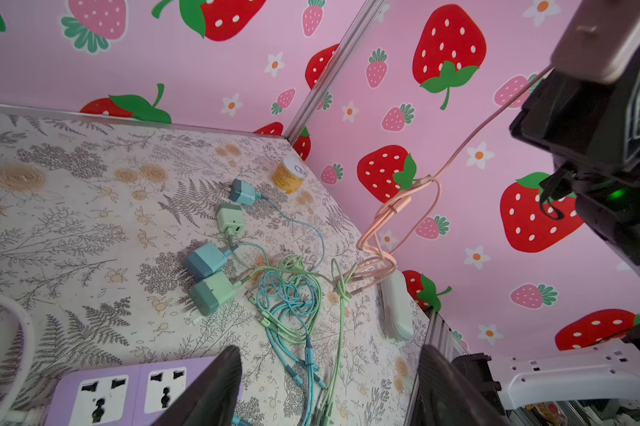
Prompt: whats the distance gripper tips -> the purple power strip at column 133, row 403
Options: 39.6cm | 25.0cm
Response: 25.0cm

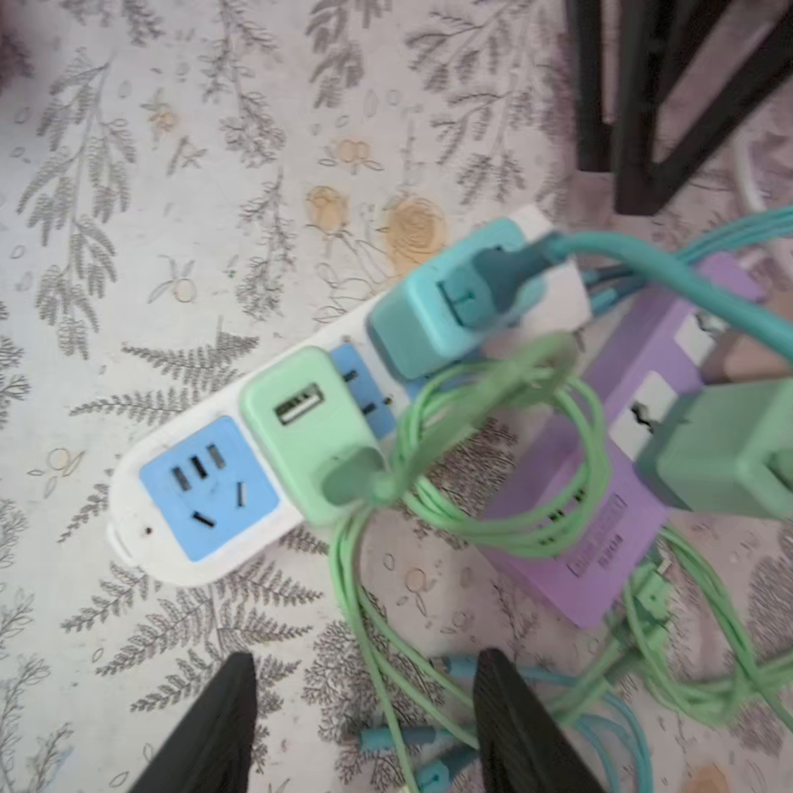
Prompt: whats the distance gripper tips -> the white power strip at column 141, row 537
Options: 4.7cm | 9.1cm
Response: 9.1cm

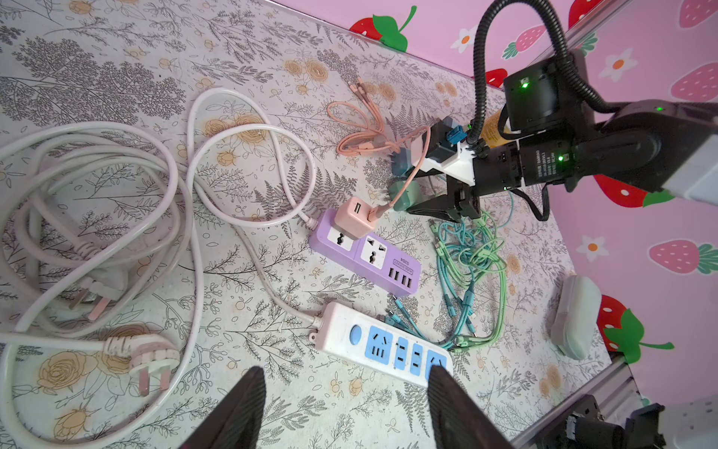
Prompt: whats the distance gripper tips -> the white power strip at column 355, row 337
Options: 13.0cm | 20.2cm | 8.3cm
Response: 20.2cm

